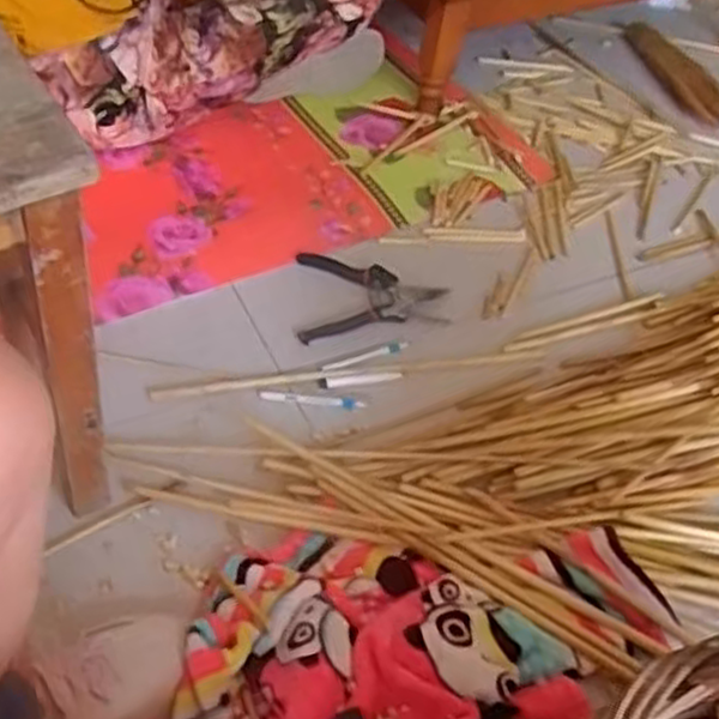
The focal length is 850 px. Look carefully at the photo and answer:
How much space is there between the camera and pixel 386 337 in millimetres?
1064

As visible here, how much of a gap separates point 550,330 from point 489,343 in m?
0.082

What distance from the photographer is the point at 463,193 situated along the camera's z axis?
126.0cm

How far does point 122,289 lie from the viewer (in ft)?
3.425

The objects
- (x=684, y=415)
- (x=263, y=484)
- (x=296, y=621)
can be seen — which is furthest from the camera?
(x=684, y=415)

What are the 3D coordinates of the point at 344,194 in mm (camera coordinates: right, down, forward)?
(-24, -236, 1225)

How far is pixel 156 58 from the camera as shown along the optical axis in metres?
1.159

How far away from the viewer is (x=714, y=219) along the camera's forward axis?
1.295 m

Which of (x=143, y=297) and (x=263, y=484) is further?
(x=143, y=297)

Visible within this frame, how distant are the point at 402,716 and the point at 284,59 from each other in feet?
2.789

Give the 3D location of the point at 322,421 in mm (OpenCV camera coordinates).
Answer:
(-44, 69, 973)

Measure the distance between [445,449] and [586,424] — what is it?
15.7 cm

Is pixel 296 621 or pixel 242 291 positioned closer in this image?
pixel 296 621

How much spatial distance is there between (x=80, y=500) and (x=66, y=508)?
0.019 m

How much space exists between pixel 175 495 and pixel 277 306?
300mm

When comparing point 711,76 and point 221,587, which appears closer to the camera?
point 221,587

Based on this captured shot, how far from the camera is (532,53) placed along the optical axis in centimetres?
155.8

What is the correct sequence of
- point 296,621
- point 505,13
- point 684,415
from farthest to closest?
point 505,13, point 684,415, point 296,621

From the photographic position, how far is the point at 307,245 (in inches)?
45.22

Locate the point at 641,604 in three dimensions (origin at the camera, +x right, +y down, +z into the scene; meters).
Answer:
(0.252, 0.223, 0.847)

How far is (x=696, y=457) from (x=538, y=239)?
379 mm

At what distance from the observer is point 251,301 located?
1078 millimetres

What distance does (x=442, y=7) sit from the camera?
1200 mm
